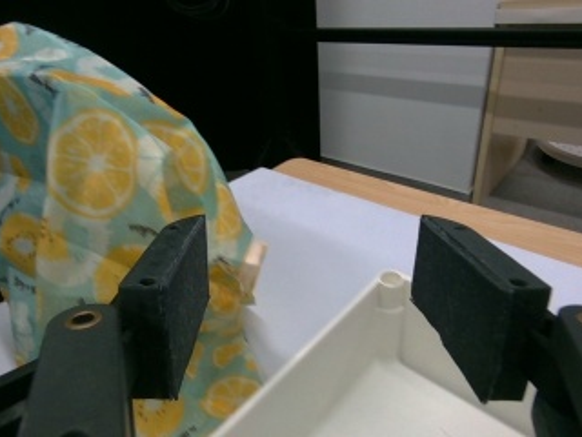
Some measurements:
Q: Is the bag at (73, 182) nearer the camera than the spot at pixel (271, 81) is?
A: Yes
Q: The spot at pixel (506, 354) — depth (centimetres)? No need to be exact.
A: 7cm
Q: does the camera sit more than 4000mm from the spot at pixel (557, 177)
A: No
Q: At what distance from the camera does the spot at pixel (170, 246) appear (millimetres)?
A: 86mm
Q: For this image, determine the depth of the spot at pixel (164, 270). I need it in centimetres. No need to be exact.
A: 8cm
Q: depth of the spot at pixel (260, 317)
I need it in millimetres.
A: 389mm
